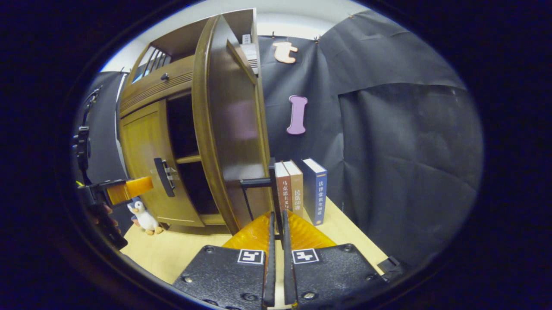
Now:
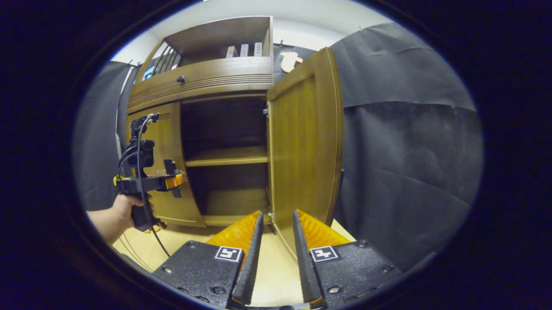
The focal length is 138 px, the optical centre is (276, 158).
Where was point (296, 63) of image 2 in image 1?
[291, 52]
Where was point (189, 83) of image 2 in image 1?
[173, 80]
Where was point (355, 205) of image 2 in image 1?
[365, 196]
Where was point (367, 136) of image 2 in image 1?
[373, 122]
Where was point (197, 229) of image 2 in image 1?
[197, 229]
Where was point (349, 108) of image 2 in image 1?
[350, 93]
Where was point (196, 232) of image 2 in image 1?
[197, 232]
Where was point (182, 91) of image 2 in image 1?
[167, 88]
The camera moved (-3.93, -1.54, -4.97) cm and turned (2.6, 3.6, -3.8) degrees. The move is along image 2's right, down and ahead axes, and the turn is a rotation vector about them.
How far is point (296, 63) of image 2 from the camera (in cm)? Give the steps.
Match in image 1: (291, 52)
Lens distortion: too large to triangulate
Estimated depth ≈ 90.4 cm
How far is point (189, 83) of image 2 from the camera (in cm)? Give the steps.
Match in image 1: (173, 80)
Lens distortion: too large to triangulate
Estimated depth ≈ 30.1 cm
